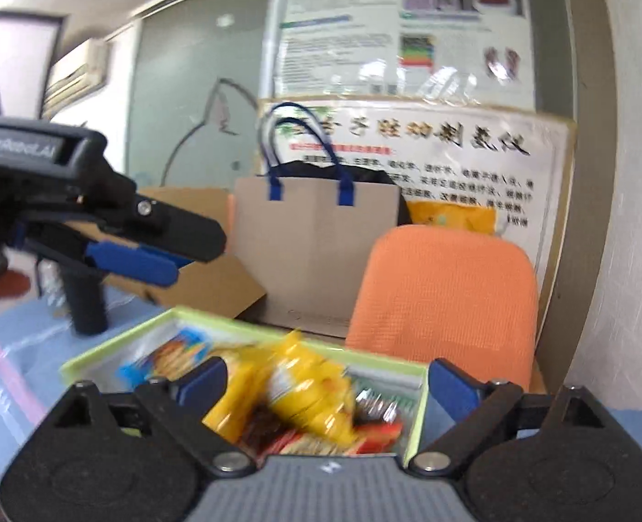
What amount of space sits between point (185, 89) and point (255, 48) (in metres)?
0.368

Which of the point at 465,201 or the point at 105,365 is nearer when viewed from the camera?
the point at 105,365

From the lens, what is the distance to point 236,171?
1.207 metres

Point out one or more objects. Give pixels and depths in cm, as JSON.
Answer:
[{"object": "snacks", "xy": [309, 395], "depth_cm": 22.8}, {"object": "green-rimmed box", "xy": [249, 329], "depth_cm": 32.9}]

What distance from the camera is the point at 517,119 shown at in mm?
760

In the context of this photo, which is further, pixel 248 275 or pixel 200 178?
pixel 200 178

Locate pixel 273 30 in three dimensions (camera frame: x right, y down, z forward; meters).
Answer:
(-0.169, -0.796, 0.982)

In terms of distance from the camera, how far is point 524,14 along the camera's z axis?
2.177 feet

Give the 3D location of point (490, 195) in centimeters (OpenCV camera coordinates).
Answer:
(46.4, -18.4, 85.3)

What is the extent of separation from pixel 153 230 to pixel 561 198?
994 millimetres

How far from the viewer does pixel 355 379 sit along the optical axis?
0.295 metres

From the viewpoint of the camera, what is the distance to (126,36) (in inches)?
52.55

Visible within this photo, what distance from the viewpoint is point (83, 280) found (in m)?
0.406

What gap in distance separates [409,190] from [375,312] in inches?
17.57

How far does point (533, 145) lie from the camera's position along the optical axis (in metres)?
0.763

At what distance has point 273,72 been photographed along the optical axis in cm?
102.1

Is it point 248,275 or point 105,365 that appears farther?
point 248,275

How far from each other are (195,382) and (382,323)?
0.580 meters
